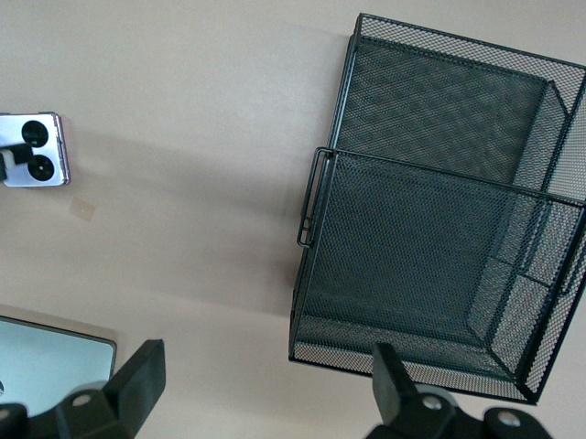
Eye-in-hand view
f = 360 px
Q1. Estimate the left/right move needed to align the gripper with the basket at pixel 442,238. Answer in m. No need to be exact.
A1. right: 0.20 m

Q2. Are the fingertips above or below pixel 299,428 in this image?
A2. above

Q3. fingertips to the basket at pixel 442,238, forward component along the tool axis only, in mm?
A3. 295 mm

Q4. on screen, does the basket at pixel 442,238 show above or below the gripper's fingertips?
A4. above

